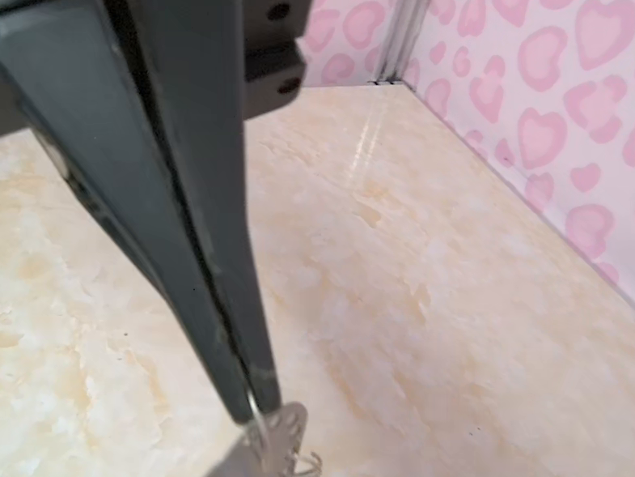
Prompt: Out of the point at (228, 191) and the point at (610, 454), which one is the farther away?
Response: point at (610, 454)

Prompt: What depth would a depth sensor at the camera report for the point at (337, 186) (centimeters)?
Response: 63.2

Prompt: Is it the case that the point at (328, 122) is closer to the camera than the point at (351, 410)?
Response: no

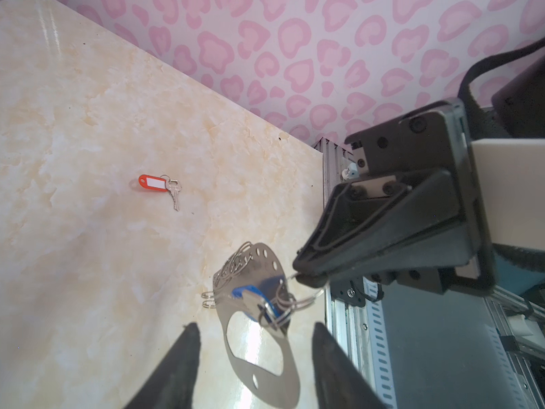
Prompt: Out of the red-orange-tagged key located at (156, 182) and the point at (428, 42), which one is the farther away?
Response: point at (428, 42)

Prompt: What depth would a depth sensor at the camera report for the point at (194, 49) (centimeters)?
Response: 53.6

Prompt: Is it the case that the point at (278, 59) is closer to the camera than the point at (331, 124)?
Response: yes

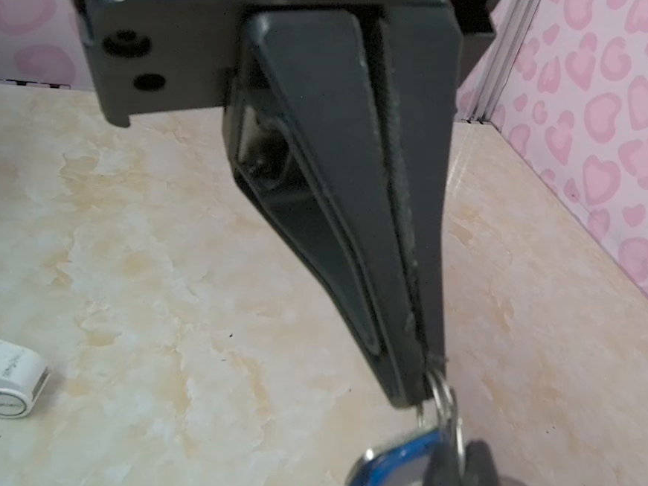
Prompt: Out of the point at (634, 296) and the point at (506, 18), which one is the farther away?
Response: point at (506, 18)

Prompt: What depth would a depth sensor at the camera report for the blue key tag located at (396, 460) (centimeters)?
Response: 11.4

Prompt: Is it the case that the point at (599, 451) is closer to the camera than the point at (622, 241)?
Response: yes

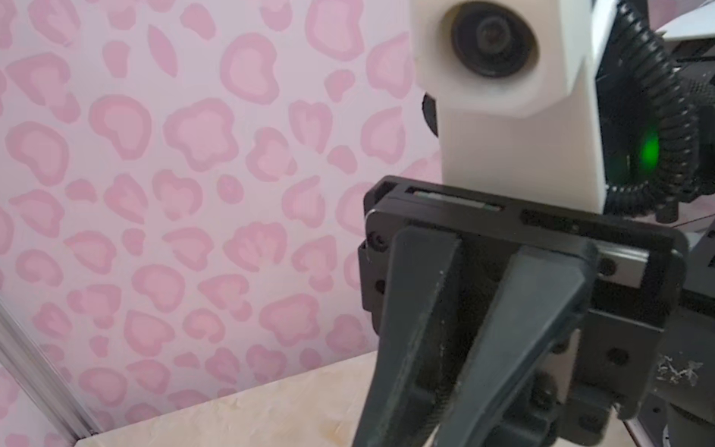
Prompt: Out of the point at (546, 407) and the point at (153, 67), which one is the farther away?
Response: point at (153, 67)

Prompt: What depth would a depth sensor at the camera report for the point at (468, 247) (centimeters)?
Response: 15.4

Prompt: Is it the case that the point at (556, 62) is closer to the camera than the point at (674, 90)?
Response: yes

